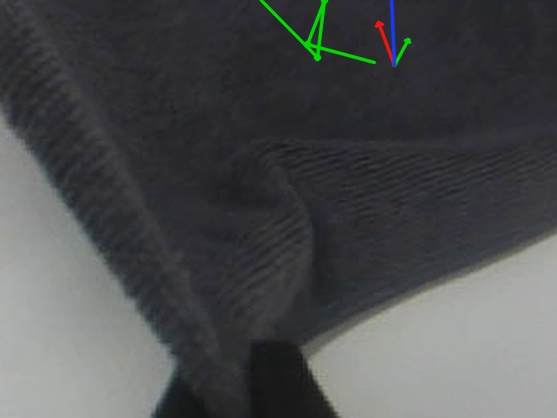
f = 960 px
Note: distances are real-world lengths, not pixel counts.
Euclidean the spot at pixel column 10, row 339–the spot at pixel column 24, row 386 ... 0.9 cm
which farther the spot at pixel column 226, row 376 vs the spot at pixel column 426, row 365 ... The spot at pixel column 426, row 365
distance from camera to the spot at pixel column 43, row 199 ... 19.1 cm
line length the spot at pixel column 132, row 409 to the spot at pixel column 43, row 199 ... 4.5 cm
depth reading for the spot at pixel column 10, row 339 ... 17.9 cm
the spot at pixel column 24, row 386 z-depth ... 17.7 cm
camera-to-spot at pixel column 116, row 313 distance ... 18.6 cm
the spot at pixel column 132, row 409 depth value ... 18.0 cm
